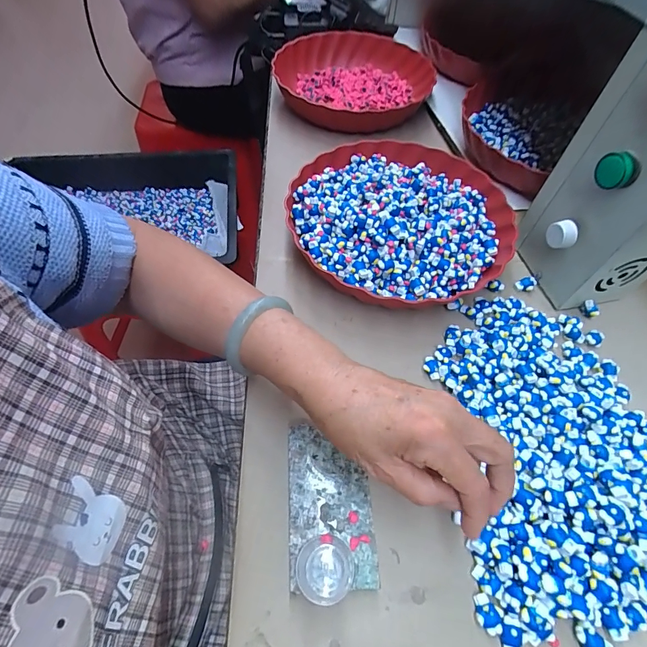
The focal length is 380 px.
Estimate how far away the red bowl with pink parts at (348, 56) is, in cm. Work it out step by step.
Edges: (272, 74), (436, 74)
True span ≈ 27.4 cm
Span in the image = 436 - 272 = 164 px
Distance = focal length · true span / span in the image = 380 · 27.4 / 164 = 63.5 cm
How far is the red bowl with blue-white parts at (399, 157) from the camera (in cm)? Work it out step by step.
Edges: (286, 223), (516, 223)
True span ≈ 25.8 cm
Span in the image = 516 - 286 = 230 px
Distance = focal length · true span / span in the image = 380 · 25.8 / 230 = 42.6 cm
